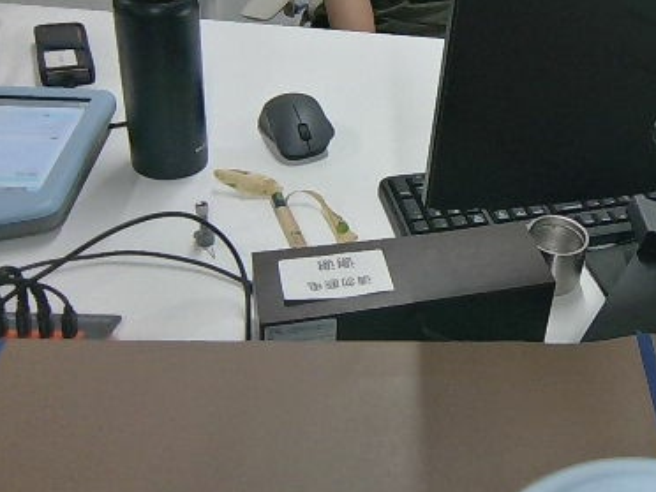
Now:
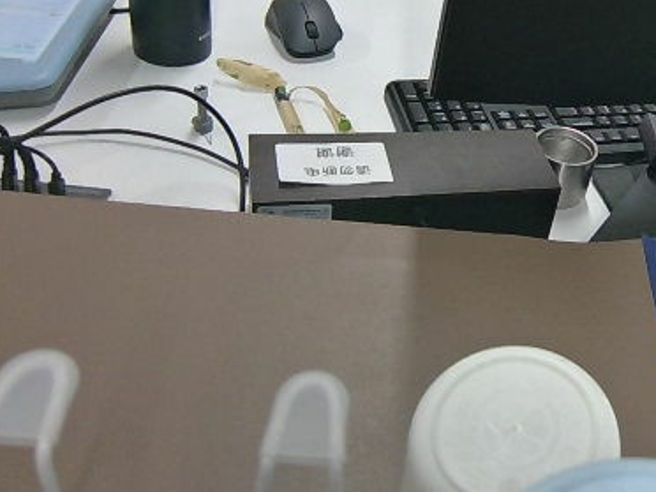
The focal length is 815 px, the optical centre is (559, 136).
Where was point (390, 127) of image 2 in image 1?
[387, 229]
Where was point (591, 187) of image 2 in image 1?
[585, 271]
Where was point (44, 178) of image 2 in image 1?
[57, 311]
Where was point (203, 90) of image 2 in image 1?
[204, 207]
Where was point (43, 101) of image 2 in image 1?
[48, 227]
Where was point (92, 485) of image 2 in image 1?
out of view
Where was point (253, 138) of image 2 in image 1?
[256, 256]
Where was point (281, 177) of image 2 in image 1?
[285, 294]
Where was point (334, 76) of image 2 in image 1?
[328, 176]
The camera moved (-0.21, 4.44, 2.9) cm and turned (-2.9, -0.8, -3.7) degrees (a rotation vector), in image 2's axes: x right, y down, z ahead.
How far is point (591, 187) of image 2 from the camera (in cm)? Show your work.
Match in image 1: (585, 271)
Lens distortion: small
Corrected for the turn = (585, 271) rotated by (2.9, 0.8, 3.7) degrees = (589, 231)
Shift in y = 231 − 187 = 44 px
Pixels from centre = 231 − 136 = 95 px
Depth = (focal length × move down − pixels from centre × move ahead) / shift = (815 × 4.44 − 95 × 2.9) / 44 = (3618.6 − 275.5) / 44 = 3343.1 / 44 = 76.0 cm
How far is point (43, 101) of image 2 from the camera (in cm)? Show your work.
Match in image 1: (48, 227)
Lens distortion: small
Corrected for the turn = (48, 227) rotated by (2.9, 0.8, 3.7) degrees = (62, 153)
Shift in y = 153 − 101 = 52 px
Pixels from centre = 153 − 136 = 17 px
Depth = (focal length × move down − pixels from centre × move ahead) / shift = (815 × 4.44 − 17 × 2.9) / 52 = (3618.6 − 49.3) / 52 = 3569.3 / 52 = 68.6 cm
